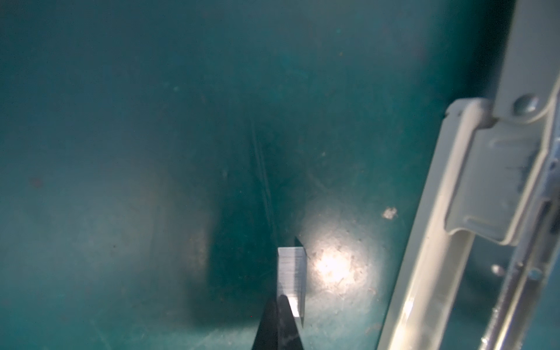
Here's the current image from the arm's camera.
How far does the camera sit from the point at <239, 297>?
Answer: around 9.5 cm
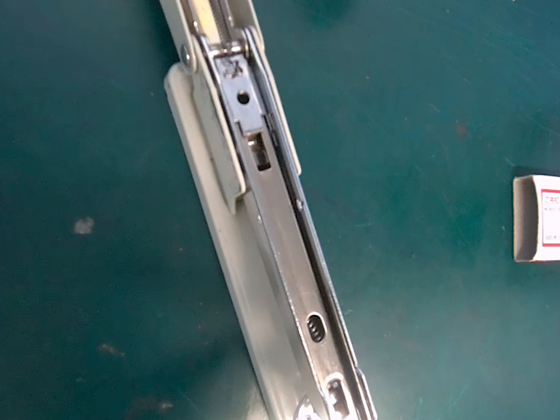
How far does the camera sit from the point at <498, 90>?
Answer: around 19.4 cm
